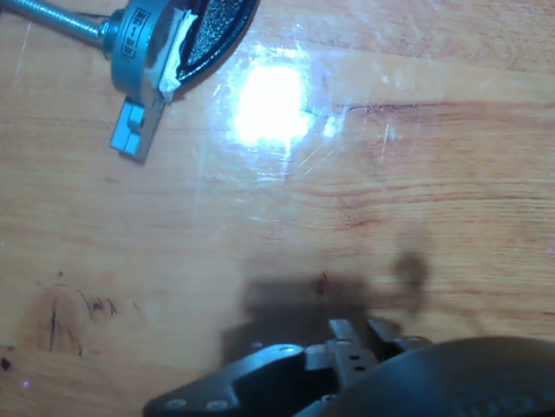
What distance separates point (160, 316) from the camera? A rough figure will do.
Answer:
43 cm
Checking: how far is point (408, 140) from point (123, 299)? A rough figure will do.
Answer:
26 cm
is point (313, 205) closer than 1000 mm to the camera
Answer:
yes
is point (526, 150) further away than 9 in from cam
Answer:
yes
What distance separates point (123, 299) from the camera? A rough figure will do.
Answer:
43 cm
